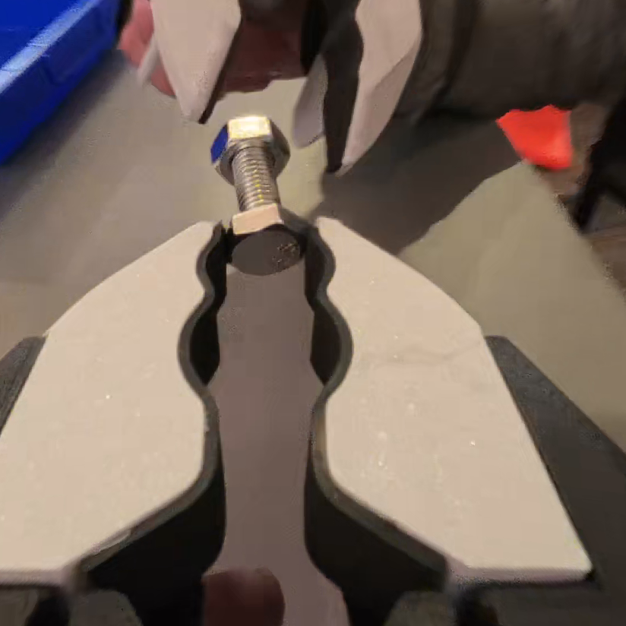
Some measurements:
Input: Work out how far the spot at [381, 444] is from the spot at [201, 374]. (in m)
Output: 0.038 meters
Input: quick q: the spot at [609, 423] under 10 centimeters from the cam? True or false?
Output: false
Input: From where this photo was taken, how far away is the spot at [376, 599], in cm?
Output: 7.4 centimeters
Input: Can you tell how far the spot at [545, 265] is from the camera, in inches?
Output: 11.9 inches
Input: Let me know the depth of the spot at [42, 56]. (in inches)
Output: 14.1 inches
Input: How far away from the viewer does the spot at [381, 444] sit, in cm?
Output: 7.8 centimeters
